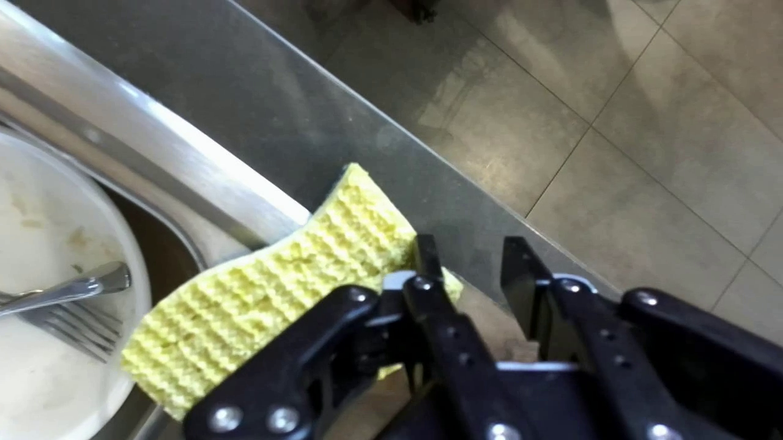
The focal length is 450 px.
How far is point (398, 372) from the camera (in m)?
0.188
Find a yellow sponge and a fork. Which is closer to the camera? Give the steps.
Yellow sponge: at (263, 299), depth ≈ 16.6 cm
Fork: at (54, 317), depth ≈ 27.9 cm
Compare the depths: 16.6 < 27.9
Closer: yellow sponge
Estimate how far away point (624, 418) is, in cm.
7.2
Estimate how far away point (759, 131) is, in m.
1.219
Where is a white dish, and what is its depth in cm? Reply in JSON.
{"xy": [49, 390], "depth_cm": 28.3}
